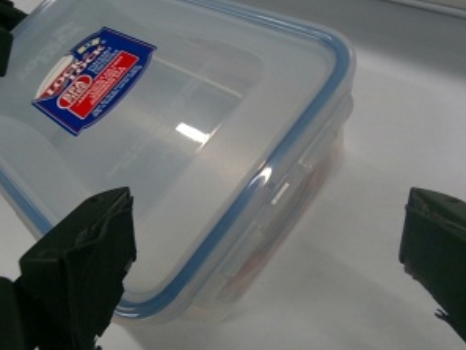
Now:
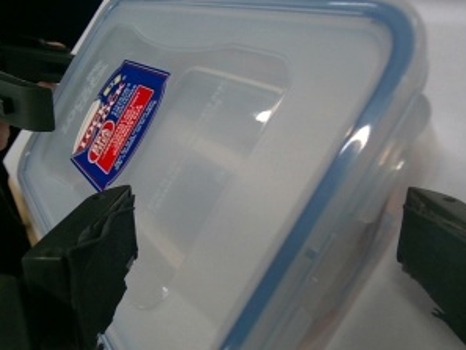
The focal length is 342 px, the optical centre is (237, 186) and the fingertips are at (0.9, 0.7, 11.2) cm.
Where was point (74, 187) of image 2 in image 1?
[36, 129]
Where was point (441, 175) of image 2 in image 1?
[342, 167]
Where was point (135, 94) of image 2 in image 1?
[117, 58]
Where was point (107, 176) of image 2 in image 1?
[82, 121]
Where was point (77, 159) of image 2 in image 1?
[42, 104]
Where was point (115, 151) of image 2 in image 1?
[93, 101]
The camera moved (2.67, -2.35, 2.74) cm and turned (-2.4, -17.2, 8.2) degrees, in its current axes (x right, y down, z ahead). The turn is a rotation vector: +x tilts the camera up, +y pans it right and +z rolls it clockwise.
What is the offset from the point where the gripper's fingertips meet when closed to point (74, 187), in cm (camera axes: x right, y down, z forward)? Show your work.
Match in image 1: (36, 129)
Lens distortion: small
With the camera's turn undone = (36, 129) rotated by (2.4, 17.2, -8.2) degrees = (149, 141)
Parallax in x = 149 - 74 = 75 px
Pixels from centre = 149 - 237 = -88 px
Depth = (focal length * move right - pixels from centre * move ahead) / parallax = (342 * 2.67 - (-88) * 2.74) / 75 = (913.14 - (-241.12)) / 75 = 1154.26 / 75 = 15.4 cm
Right of the camera = (x - centre x) * depth / focal length = (74 - 237) * 15.4 / 342 = -7.3 cm
Down from the camera = (y - centre y) * depth / focal length = (187 - 186) * 15.4 / 342 = 0.0 cm
Offset = (right, down, depth) - fingertips = (-7.3, 0.0, 15.4) - (0.9, 0.7, 11.2) = (-8.2, -0.7, 4.2) cm
Would the fingertips close on that exact spot? no
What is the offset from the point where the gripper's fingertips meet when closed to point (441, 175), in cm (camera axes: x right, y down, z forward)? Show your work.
Match in image 1: (342, 167)
Lens distortion: small
With the camera's turn undone = (342, 167) rotated by (2.4, 17.2, -8.2) degrees = (465, 123)
Parallax in y = 123 - 175 = -52 px
Pixels from centre = 123 - 186 = -63 px
Depth = (focal length * move down - pixels from centre * move ahead) / parallax = (342 * (-2.35) - (-63) * 2.74) / (-52) = (-803.7 - (-172.62)) / (-52) = -631.08 / (-52) = 12.1 cm
Right of the camera = (x - centre x) * depth / focal length = (441 - 237) * 12.1 / 342 = 7.2 cm
Down from the camera = (y - centre y) * depth / focal length = (175 - 186) * 12.1 / 342 = -0.4 cm
Offset = (right, down, depth) - fingertips = (7.2, -0.4, 12.1) - (0.9, 0.7, 11.2) = (6.3, -1.1, 0.9) cm
Would the fingertips close on that exact spot? no
